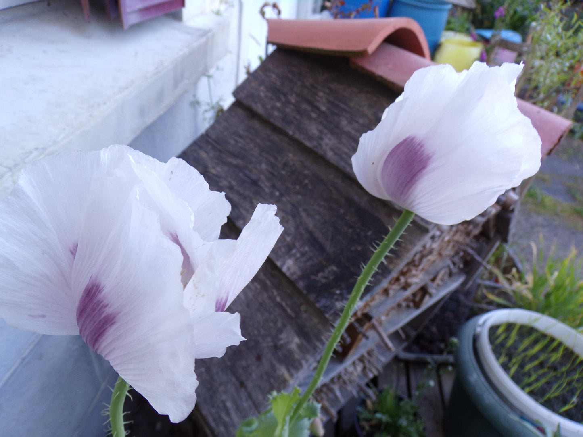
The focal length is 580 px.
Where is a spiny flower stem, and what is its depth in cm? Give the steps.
Location: (352, 305)
Edge pixels: (289, 421), (405, 209)
Size in pixels = √((405 − 289)² + (421 − 209)²) = 242 px
Real size ≈ 9.1 cm
Depth = focal length × real size / size in pixels = 580 × 9.1 / 242 = 21.8 cm
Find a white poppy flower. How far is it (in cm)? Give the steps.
Location: (450, 142)
Edge pixels: (362, 184), (518, 111)
Size in pixels = √((518 − 362)² + (184 − 111)²) = 172 px
Real size ≈ 6.2 cm
Depth = focal length × real size / size in pixels = 580 × 6.2 / 172 = 20.9 cm
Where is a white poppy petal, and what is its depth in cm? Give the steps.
Location: (135, 299)
Edge pixels: (102, 182), (172, 420)
Size in pixels = √((172 − 102)² + (420 − 182)²) = 248 px
Real size ≈ 7.1 cm
Depth = focal length × real size / size in pixels = 580 × 7.1 / 248 = 16.6 cm
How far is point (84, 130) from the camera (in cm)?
30.7
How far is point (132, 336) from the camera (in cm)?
16.8
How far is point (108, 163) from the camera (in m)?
0.171
